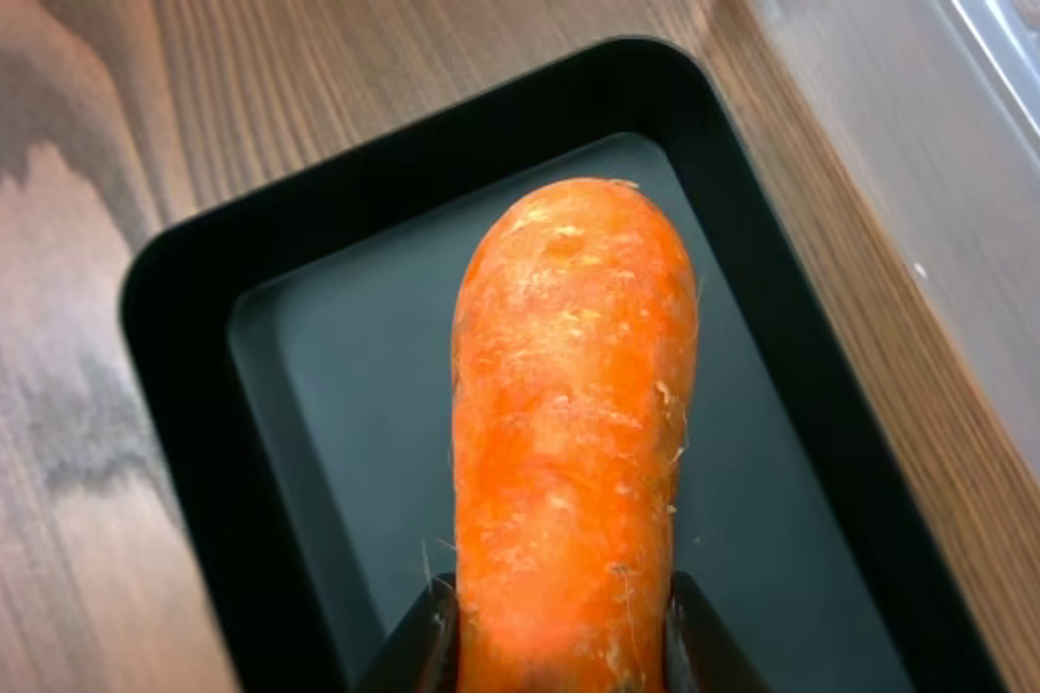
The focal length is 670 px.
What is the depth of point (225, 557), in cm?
19.4
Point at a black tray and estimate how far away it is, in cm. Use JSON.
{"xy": [289, 295], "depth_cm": 23.6}
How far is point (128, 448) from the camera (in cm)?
23.2
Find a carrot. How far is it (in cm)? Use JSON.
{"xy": [574, 322], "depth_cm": 9.2}
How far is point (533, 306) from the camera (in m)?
0.092
